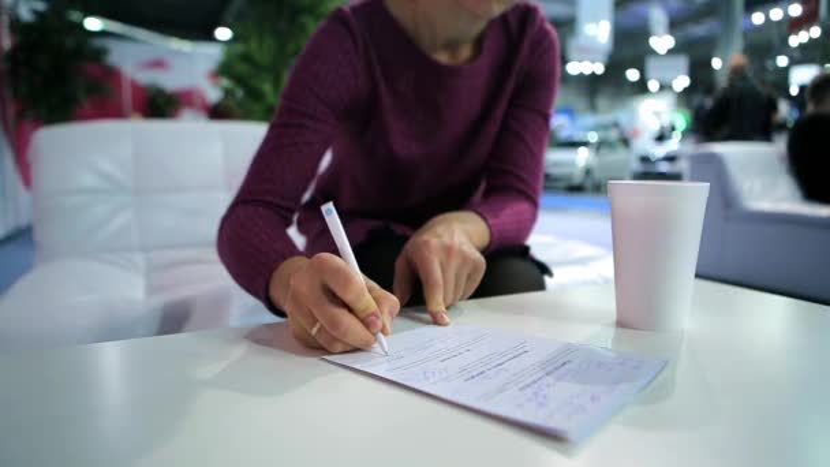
Prompt: How far does the camera sit from the white paper cup?
A. 6 centimetres
B. 61 centimetres
C. 13 centimetres
D. 28 centimetres
Response: B

Prompt: Which one is deeper in the image, the white pen or the spot at (310, 89)?
A. the spot at (310, 89)
B. the white pen
Response: A

Prompt: Determine whether the spot at (358, 34) or the paper form is closer to the camera.
A. the paper form
B. the spot at (358, 34)
Response: A

Prompt: What distance separates the white paper cup at (655, 250) from the paper form at (513, 374)?
A. 19 centimetres
B. 12 centimetres
Response: A

Prompt: Please tell me the depth of the spot at (664, 225) as seen from the camera.
A. 60 centimetres
B. 86 centimetres
Response: A

Prompt: Looking at this photo, what's the depth of the spot at (653, 328)?
A. 64 centimetres
B. 211 centimetres
C. 382 centimetres
D. 116 centimetres
Response: A

Prompt: How far off is the white pen at (346, 253) from the spot at (358, 34)?
A. 40 centimetres
B. 27 centimetres
Response: A

